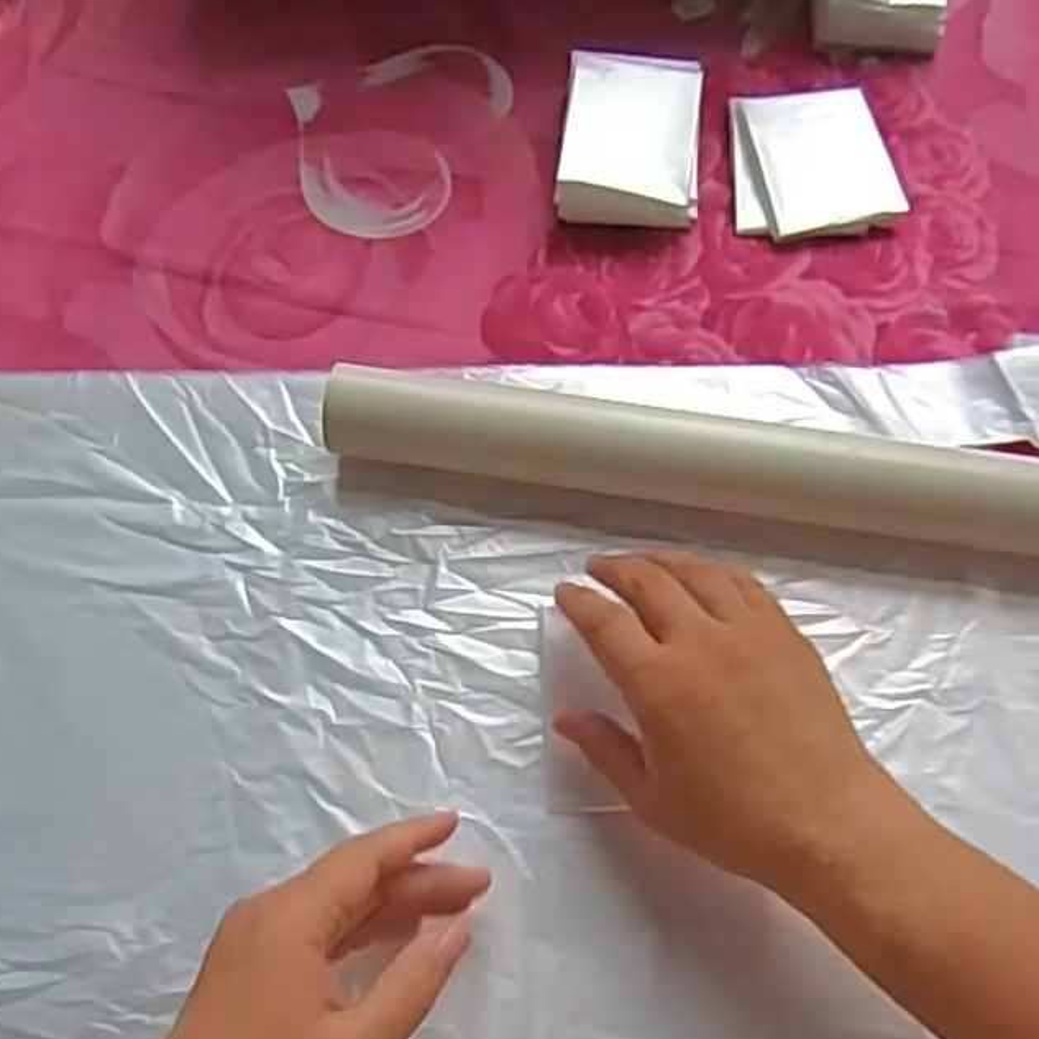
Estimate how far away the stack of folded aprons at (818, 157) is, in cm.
48.5
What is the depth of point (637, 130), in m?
0.473
